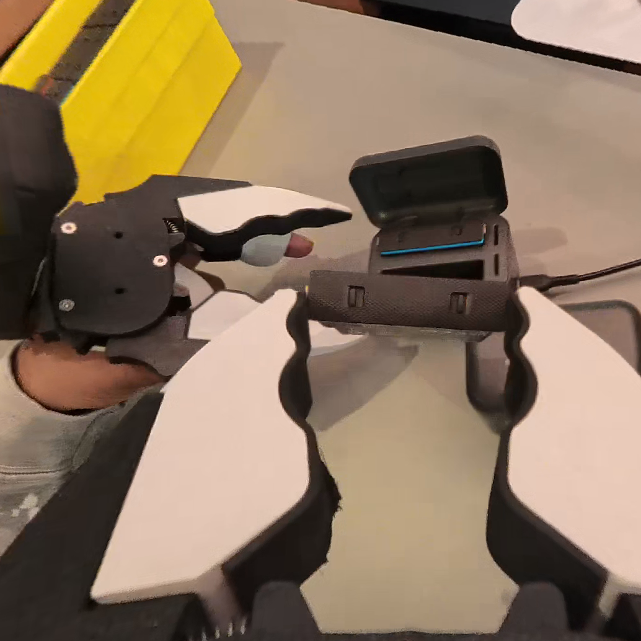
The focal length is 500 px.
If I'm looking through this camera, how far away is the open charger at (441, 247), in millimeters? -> 249 millimeters
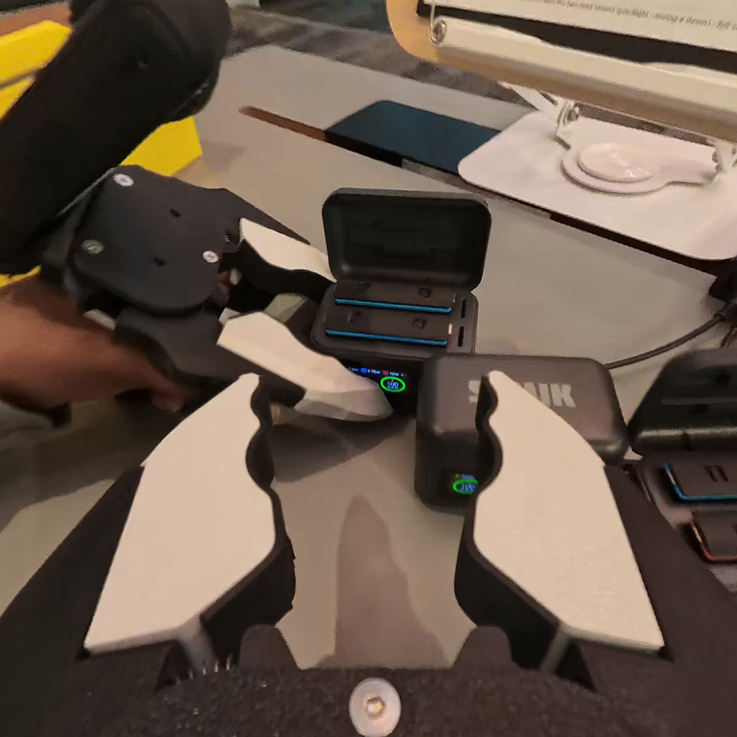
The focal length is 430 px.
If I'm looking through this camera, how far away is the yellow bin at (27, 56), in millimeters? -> 376 millimeters
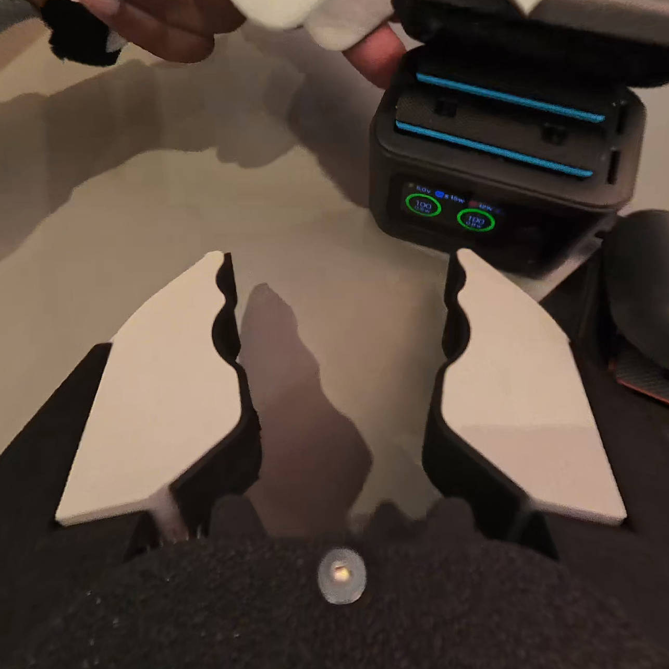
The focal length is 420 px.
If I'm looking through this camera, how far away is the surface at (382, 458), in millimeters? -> 144 millimeters
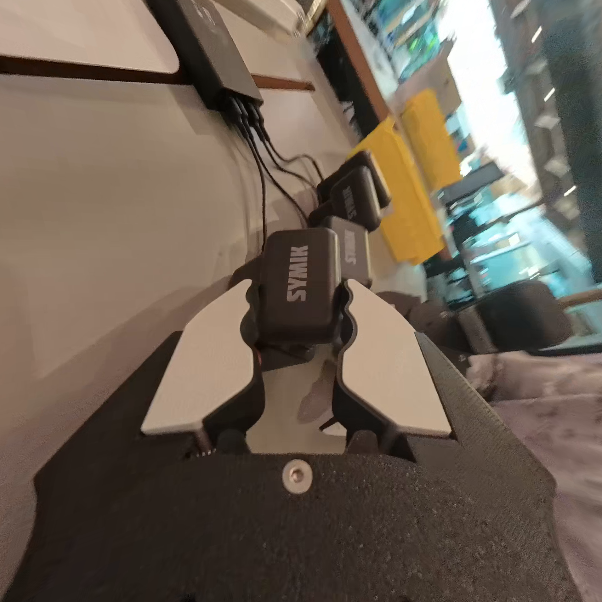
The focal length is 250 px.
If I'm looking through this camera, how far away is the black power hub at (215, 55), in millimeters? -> 231 millimeters
